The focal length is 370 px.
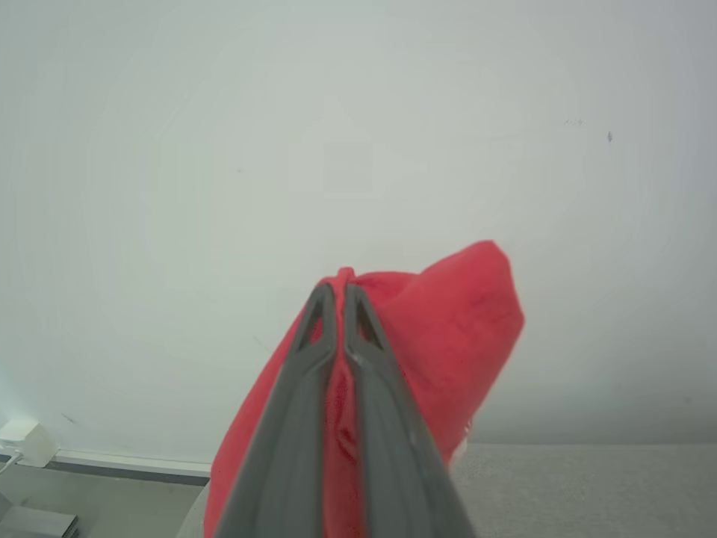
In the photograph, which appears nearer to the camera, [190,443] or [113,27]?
[113,27]

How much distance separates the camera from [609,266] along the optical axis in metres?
0.382

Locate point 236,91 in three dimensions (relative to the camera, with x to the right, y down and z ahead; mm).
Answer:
(-119, -175, 343)

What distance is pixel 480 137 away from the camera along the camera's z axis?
1.123 ft

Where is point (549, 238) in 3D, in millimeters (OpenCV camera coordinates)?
(188, -30, 376)

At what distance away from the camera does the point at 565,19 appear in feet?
0.976

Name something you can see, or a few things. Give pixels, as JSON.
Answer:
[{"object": "red cloth garment", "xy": [444, 336]}]

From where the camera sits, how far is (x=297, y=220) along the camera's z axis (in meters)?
0.396

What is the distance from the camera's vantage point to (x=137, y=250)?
43.6 cm

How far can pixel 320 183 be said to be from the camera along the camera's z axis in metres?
0.375

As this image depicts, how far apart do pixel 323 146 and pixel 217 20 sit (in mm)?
151

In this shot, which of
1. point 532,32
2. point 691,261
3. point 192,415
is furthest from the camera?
point 192,415

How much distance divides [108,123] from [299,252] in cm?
25.4

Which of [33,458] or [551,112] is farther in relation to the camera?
[33,458]

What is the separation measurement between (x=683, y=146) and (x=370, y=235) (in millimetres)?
288

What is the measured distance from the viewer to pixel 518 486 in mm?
352

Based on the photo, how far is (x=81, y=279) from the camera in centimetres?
46.6

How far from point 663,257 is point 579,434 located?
0.243m
